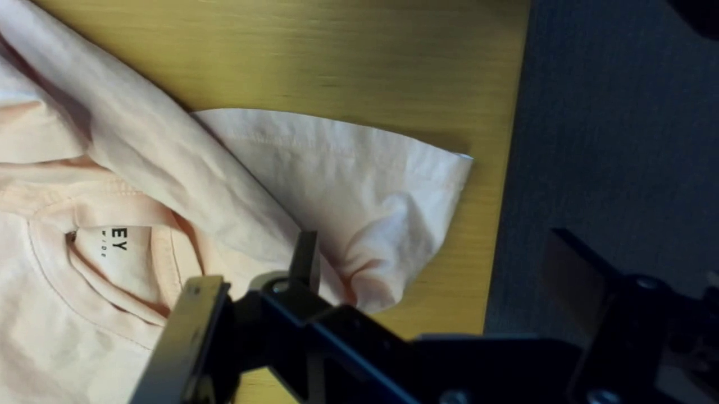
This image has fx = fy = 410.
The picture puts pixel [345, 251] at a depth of 0.246 m.
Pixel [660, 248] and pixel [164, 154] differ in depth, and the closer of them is pixel [164, 154].
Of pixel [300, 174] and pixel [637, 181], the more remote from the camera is pixel [637, 181].
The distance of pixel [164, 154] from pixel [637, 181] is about 1.089 m.
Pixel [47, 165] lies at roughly 0.203 m from the camera.
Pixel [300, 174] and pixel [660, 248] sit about 1.134 m from each other.
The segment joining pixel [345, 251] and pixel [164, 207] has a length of 0.104 m.
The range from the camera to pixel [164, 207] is 0.226 m.
